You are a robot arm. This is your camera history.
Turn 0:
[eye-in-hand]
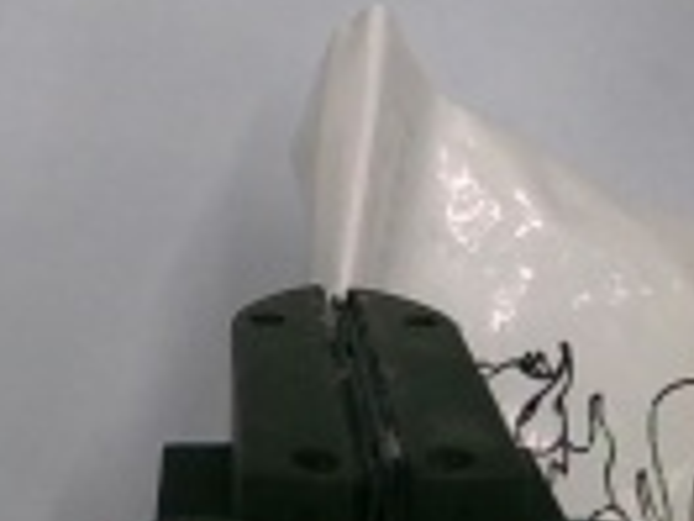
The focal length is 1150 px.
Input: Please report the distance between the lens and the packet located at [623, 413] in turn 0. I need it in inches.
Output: I'd estimate 5.1 in.
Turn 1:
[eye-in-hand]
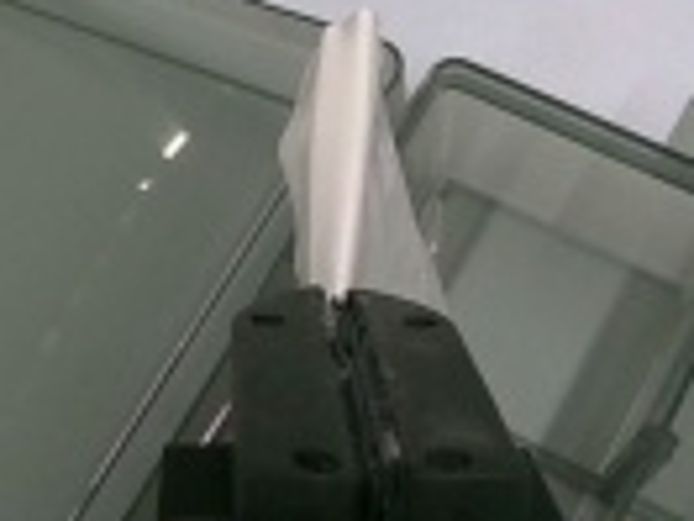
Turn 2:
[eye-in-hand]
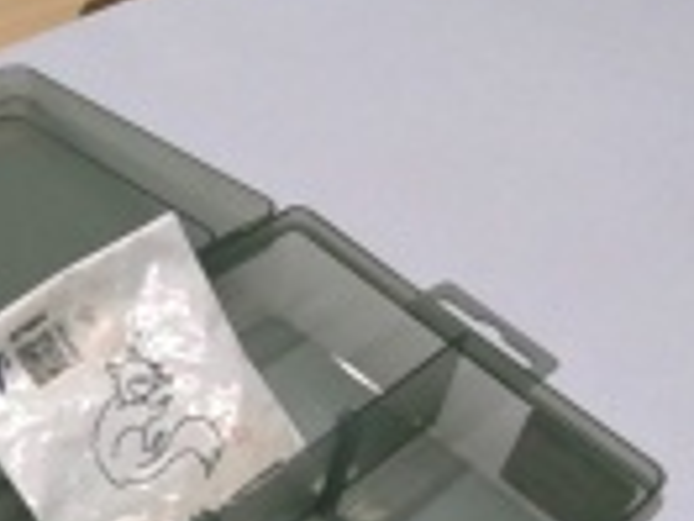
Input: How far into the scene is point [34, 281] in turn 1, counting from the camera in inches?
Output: About 9.5 in from the camera.
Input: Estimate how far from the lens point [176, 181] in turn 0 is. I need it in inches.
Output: Roughly 6.2 in.
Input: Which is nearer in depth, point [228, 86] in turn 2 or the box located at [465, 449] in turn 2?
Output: Looks like the box located at [465, 449] in turn 2.
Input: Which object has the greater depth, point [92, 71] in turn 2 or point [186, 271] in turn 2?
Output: I think point [92, 71] in turn 2.
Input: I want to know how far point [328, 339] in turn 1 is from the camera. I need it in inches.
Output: 4.4 in or so.
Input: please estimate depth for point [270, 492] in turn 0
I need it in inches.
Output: Point [270, 492] in turn 0 sits about 3.2 in away.
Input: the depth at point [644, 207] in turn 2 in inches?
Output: It's 17.2 in away.
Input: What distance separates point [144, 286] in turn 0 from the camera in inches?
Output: It's 5.9 in away.
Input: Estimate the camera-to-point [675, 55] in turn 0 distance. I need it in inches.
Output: Estimated at 7.1 in.
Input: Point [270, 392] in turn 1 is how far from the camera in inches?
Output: Maybe 3.8 in.
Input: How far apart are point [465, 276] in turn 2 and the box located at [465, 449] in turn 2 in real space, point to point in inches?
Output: That's roughly 3.1 in.
